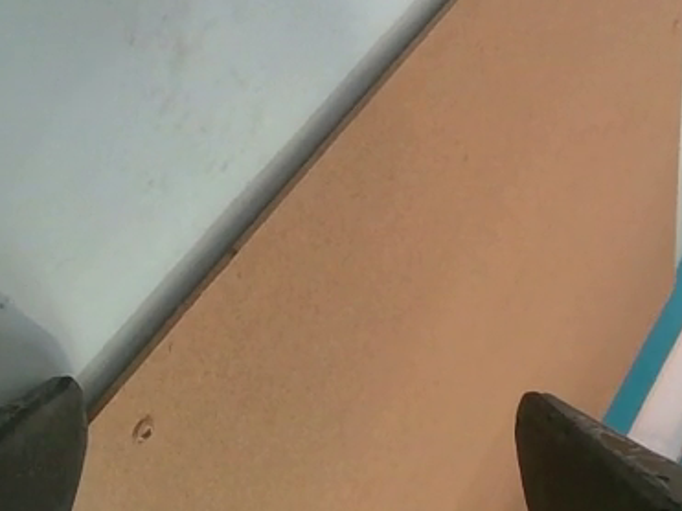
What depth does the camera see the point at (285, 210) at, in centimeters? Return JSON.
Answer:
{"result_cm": 17.5}
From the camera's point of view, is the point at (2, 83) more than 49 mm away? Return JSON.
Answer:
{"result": true}
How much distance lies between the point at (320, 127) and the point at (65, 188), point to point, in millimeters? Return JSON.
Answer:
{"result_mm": 66}
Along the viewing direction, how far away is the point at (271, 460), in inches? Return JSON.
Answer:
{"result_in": 8.0}
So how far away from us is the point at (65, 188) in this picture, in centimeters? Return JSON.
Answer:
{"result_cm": 13.2}
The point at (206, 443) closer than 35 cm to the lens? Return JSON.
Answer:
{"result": true}
